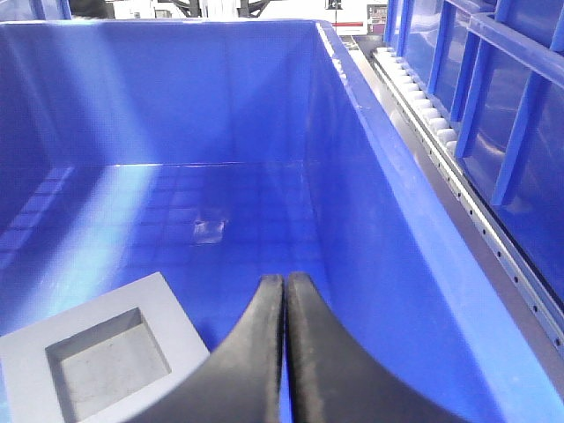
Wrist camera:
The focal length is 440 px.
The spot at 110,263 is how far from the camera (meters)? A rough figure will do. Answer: 0.40 m.
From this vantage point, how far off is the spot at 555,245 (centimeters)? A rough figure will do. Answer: 37 cm.
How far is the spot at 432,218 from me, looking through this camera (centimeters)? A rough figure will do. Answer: 19 cm.
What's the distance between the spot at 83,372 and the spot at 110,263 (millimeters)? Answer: 176 mm.
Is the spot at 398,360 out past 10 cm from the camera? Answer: Yep.
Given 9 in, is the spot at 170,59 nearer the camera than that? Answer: Nope.
